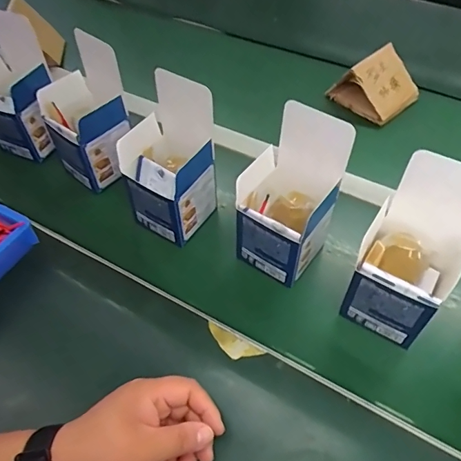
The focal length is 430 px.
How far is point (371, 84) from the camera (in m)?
0.659
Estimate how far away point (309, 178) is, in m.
0.426
